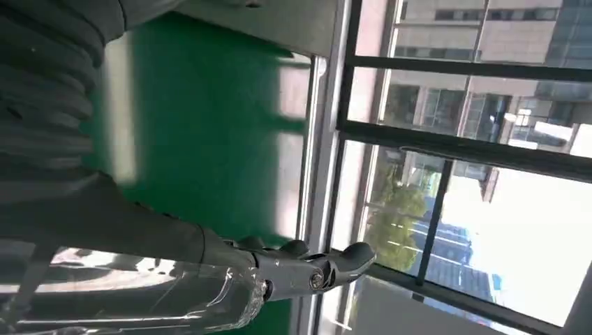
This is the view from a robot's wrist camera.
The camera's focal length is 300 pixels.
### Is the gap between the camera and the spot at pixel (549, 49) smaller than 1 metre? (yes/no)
no

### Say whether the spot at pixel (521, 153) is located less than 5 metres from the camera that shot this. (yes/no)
yes

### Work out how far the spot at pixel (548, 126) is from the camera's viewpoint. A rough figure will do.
2.2 metres

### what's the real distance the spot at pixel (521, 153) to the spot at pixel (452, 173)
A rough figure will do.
0.5 metres

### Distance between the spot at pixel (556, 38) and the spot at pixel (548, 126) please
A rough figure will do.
0.6 metres

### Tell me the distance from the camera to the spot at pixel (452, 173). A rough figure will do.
2.4 metres

